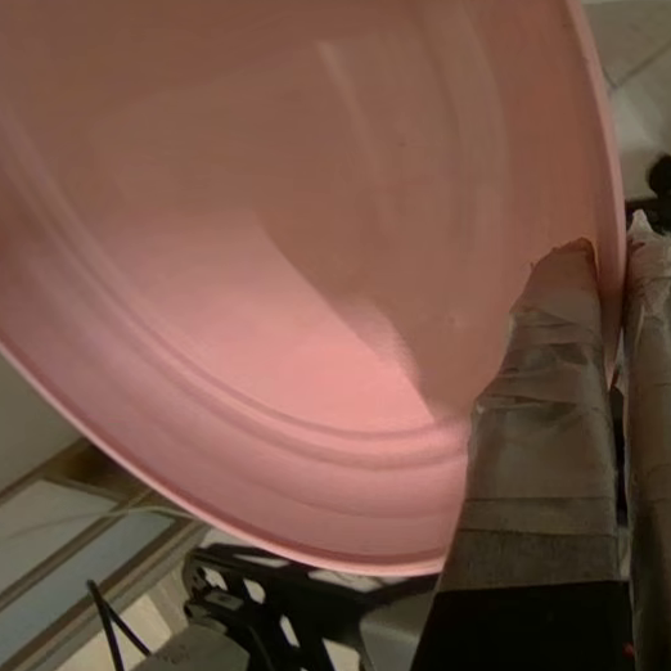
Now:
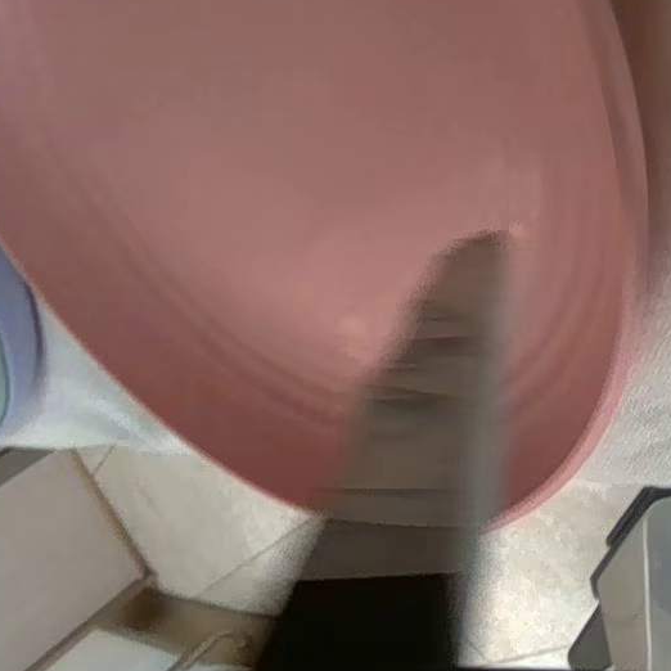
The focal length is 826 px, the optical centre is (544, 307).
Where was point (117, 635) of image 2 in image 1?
[64, 486]
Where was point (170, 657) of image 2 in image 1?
[115, 502]
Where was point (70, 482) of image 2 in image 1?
hidden
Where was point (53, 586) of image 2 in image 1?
[1, 435]
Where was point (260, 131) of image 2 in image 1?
out of view
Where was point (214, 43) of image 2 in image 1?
out of view
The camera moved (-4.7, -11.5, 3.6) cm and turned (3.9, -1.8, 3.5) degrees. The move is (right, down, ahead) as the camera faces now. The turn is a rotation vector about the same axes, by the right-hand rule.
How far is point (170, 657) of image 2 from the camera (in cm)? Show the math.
Same point in image 1: (115, 502)
Lens distortion: small
Without the rotation = (115, 502) rotated by (-3.9, 1.8, -3.5) degrees = (154, 584)
Shift in y = 584 - 657 = -73 px
Pixels from centre = 584 - 307 = 277 px
Depth = (focal length * move down - pixels from centre * move ahead) / shift = (826 * (-11.5) - 277 * 3.6) / (-73) = (-9499 - 997.2) / (-73) = -10496.2 / (-73) = 143.8 cm
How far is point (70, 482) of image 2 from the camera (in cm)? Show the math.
Same point in image 1: hidden, so can't triangulate
Depth by eye ~ 158.4 cm
